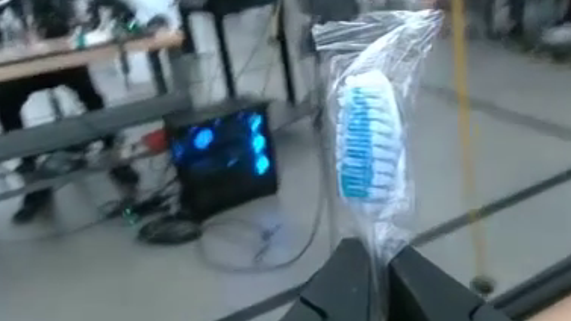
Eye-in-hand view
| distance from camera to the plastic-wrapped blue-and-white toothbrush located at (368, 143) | 0.10 m. |
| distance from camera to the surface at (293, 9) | 3.24 m. |
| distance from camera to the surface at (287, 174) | 2.69 m. |
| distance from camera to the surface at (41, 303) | 1.99 m. |
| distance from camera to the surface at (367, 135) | 0.10 m. |
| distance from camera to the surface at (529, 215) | 1.97 m. |
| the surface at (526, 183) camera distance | 2.20 m. |
